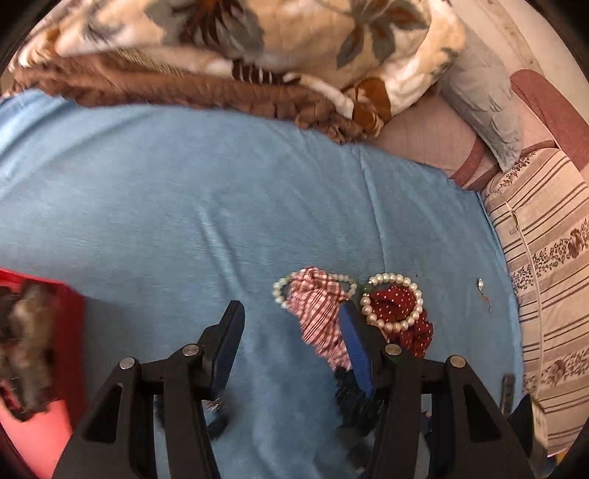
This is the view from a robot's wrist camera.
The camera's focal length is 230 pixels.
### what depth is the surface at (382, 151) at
34.8 cm.

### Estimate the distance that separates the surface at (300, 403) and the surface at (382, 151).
38.2 cm.

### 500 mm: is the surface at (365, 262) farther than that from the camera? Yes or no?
No.

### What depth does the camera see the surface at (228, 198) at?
19.3 cm.

